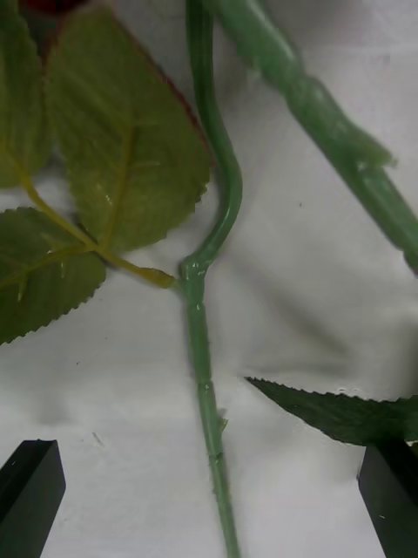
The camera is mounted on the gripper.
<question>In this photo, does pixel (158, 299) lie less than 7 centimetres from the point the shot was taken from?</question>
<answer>no</answer>
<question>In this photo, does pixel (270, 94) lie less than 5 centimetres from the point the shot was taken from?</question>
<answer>no</answer>
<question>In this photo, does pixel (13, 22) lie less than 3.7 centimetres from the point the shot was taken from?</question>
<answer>no</answer>
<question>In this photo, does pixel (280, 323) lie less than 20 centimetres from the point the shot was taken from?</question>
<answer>yes</answer>
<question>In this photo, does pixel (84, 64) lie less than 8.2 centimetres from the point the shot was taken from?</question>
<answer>yes</answer>
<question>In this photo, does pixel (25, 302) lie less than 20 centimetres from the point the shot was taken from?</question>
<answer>yes</answer>
